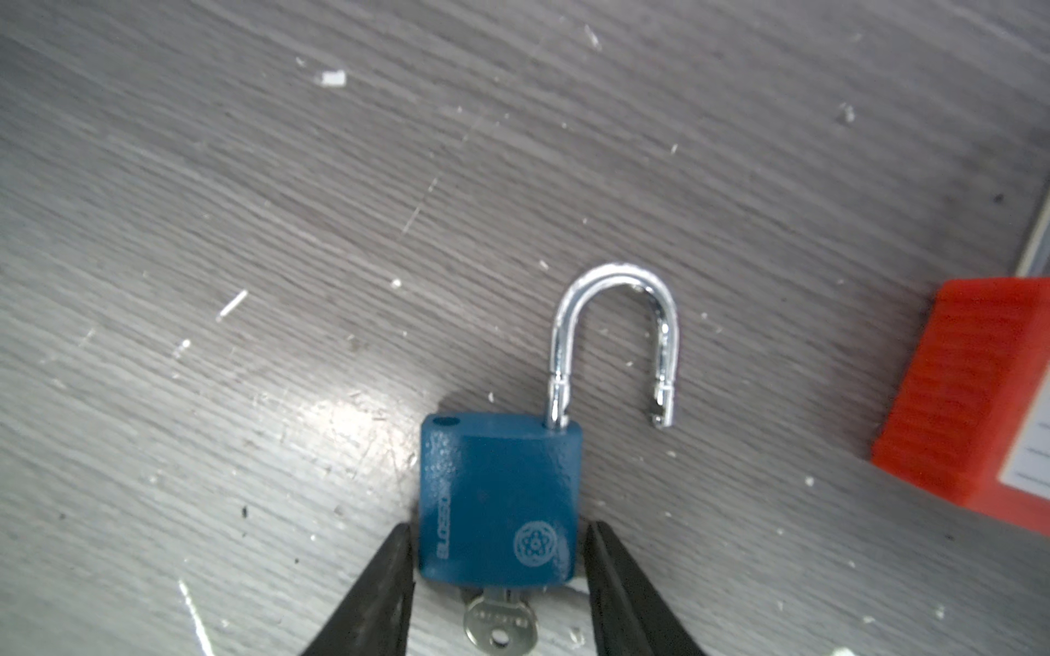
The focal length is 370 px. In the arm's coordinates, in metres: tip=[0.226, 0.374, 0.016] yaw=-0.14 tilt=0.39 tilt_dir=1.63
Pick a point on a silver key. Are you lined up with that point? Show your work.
Silver key: at (499, 622)
Where the gripper would land: (497, 542)
Offset right in the image ≈ 0.001 m
Offset up in the image ≈ -0.018 m
Image right, in the arm's axes = (cos(yaw), sin(yaw)) = (cos(-0.14), sin(-0.14)) = (0.990, -0.140)
Image up, in the arm's axes = (-sin(yaw), cos(yaw)) = (0.140, 0.990)
Move = offset right × image right + offset up × image up = 0.001 × (0.990, -0.140) + (-0.018) × (0.140, 0.990) = (-0.002, -0.018) m
Target = tip + move = (0.226, 0.374) + (-0.002, -0.018) = (0.224, 0.356) m
Length of the move = √((-0.002)² + (-0.018)²) = 0.018 m
Lined up (within 0.02 m)? 0.018 < 0.02, so yes
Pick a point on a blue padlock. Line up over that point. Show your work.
Blue padlock: at (499, 499)
Where the gripper would land: (497, 542)
Offset right in the image ≈ 0.002 m
Offset up in the image ≈ 0.016 m
Image right, in the arm's axes = (cos(yaw), sin(yaw)) = (cos(-0.14), sin(-0.14)) = (0.990, -0.140)
Image up, in the arm's axes = (-sin(yaw), cos(yaw)) = (0.140, 0.990)
Move = offset right × image right + offset up × image up = 0.002 × (0.990, -0.140) + 0.016 × (0.140, 0.990) = (0.004, 0.016) m
Target = tip + move = (0.226, 0.374) + (0.004, 0.016) = (0.230, 0.390) m
Length of the move = √(0.004² + 0.016²) = 0.016 m
Lined up before moving (within 0.02 m)? 0.016 < 0.02, so yes
